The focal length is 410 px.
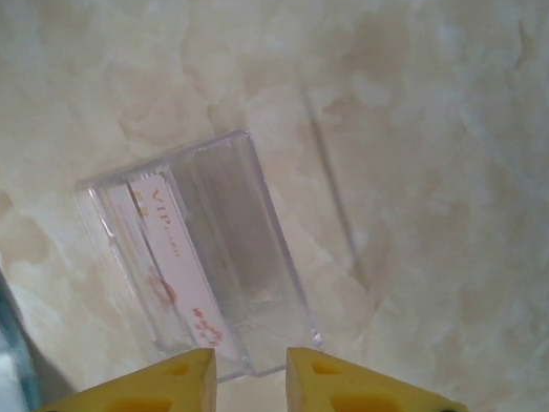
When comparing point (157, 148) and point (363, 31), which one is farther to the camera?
point (363, 31)

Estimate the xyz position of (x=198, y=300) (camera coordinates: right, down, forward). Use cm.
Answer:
(-3.4, 4.2, 18.2)

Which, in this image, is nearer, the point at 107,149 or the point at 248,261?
the point at 107,149

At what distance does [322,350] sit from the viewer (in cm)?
25.0

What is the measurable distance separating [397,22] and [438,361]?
211 millimetres

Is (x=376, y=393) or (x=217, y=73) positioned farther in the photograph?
(x=217, y=73)

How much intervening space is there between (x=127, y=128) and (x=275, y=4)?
10.1 centimetres

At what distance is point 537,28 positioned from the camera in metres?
0.260

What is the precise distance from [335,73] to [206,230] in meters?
0.112

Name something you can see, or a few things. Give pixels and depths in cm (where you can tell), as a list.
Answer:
- clear tray (239, 228)
- pale card (171, 260): 18.3 cm

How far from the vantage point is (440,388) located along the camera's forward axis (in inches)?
10.89

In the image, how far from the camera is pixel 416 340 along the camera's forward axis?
267 mm

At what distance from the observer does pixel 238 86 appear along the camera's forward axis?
0.714 feet

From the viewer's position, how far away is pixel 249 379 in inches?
9.45

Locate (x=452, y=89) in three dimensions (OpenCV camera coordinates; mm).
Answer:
(105, -69, 251)

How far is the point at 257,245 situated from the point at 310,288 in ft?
0.137

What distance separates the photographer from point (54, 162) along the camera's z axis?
7.80 inches

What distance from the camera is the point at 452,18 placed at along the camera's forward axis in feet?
0.804
